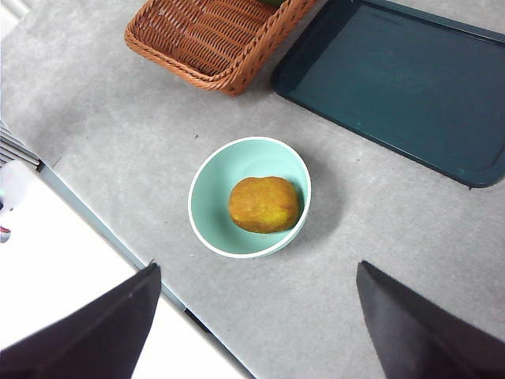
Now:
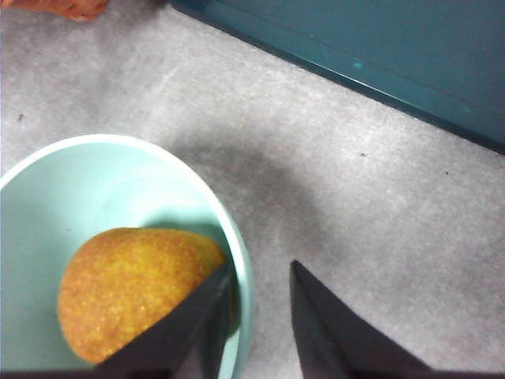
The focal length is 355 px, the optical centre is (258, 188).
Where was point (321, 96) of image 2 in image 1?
[342, 135]
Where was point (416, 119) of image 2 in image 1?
[382, 147]
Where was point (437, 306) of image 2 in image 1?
[384, 220]
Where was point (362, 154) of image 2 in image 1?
[358, 159]
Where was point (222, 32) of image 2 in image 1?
[299, 106]
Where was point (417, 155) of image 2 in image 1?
[381, 161]
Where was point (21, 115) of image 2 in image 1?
[197, 135]
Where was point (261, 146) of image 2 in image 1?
[313, 154]
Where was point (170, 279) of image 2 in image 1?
[279, 189]
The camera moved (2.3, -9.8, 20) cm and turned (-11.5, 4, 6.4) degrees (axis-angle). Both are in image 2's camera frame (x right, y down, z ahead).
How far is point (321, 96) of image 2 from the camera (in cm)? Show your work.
In image 1: (342, 135)
Lens distortion: small
With the camera's turn undone = (342, 135) rotated by (11.5, -4, -6.4) degrees = (309, 52)
Disparity in y = 52 - 96 = -44 px
Pixels from centre = 52 - 188 = -136 px
Depth = (focal length × move down - pixels from centre × move ahead) / disparity = (355 × (-9.8) - (-136) × 20) / (-44) = (-3479 - (-2720)) / (-44) = -759 / (-44) = 17.2 cm
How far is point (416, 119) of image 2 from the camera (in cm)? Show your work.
In image 1: (382, 147)
Lens distortion: small
With the camera's turn undone = (382, 147) rotated by (11.5, -4, -6.4) degrees = (351, 61)
Disparity in x = 351 - 416 = -65 px
Pixels from centre = 351 - 258 = 93 px
Depth = (focal length × move right - pixels from centre × move ahead) / disparity = (355 × 2.3 - 93 × 20) / (-65) = (816.5 - 1860) / (-65) = -1043.5 / (-65) = 16.1 cm
